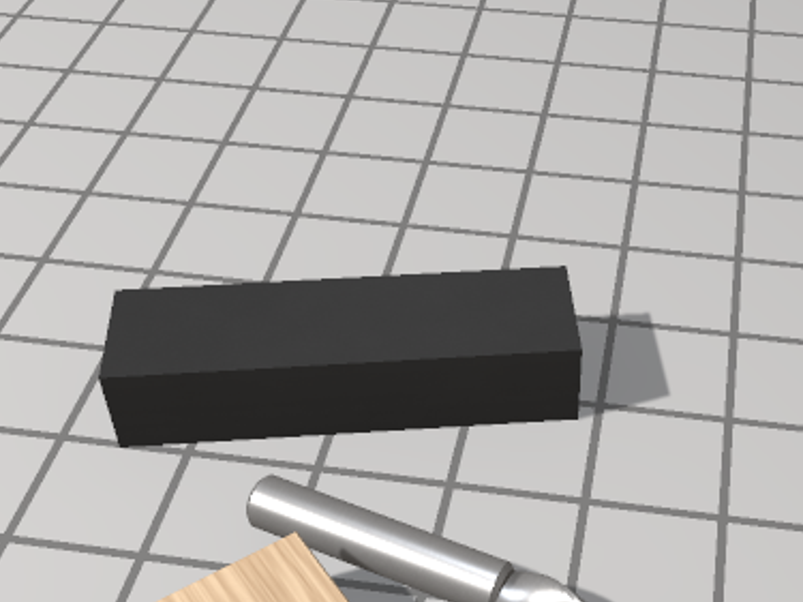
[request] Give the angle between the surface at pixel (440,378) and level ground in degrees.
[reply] 90°
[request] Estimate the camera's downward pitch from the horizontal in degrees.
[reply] 40°
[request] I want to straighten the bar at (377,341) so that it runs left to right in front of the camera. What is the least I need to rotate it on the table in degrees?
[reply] 2°
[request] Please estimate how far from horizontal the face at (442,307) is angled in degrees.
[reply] 0°
